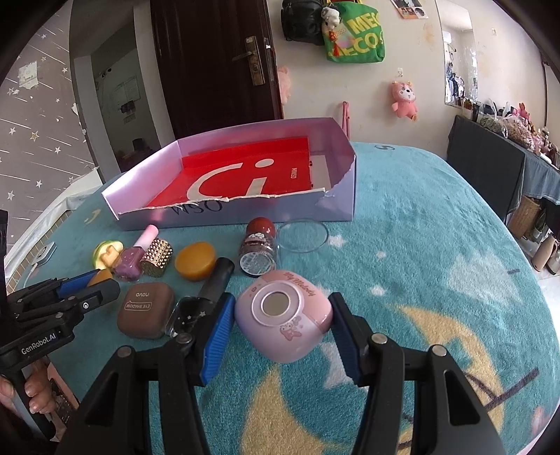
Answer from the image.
Which sits in front relative to the camera, the point at column 309, row 141 or the point at column 347, row 330? Format: JSON
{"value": "point at column 347, row 330"}
Which sits in front relative to the camera, the point at column 312, row 77 or the point at column 395, row 161? Format: JSON
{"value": "point at column 395, row 161"}
Which sits in front relative to the camera, the point at column 322, row 262 or the point at column 331, row 183? Format: JSON
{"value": "point at column 322, row 262"}
